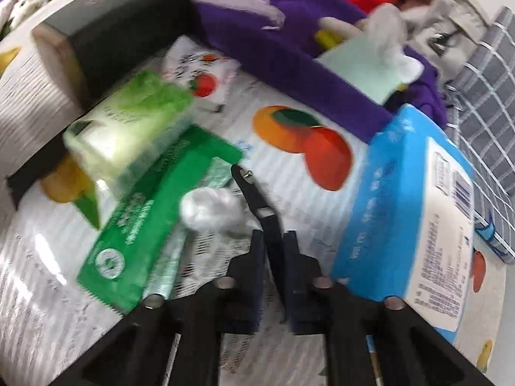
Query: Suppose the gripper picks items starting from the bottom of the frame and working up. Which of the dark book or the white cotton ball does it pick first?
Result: the white cotton ball
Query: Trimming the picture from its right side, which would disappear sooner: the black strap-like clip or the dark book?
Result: the black strap-like clip
